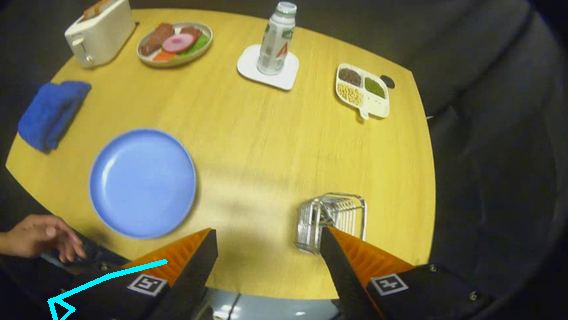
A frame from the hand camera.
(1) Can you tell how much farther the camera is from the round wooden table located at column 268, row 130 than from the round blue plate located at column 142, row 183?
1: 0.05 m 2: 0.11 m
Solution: 2
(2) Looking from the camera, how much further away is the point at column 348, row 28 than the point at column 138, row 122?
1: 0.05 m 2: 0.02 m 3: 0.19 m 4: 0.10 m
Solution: 3
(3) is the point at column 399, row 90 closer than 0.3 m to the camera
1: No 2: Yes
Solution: 1
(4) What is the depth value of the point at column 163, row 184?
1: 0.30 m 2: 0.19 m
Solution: 1
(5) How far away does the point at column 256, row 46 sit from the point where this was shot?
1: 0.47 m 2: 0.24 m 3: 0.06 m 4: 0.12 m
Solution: 1
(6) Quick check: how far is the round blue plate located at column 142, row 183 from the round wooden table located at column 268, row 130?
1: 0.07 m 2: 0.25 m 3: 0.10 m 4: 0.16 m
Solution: 2
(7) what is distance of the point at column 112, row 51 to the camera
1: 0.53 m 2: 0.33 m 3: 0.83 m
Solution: 2
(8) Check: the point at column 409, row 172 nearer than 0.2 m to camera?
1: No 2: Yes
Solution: 1
